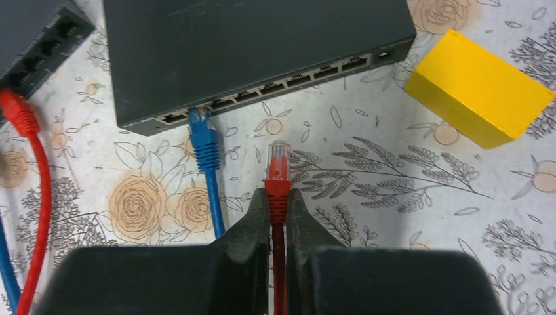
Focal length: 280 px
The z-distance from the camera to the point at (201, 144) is 15cm.
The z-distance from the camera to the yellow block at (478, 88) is 12cm.
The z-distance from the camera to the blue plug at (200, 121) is 15cm.
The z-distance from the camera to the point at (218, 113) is 17cm.
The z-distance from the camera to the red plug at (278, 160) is 14cm.
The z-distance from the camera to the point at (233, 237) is 8cm.
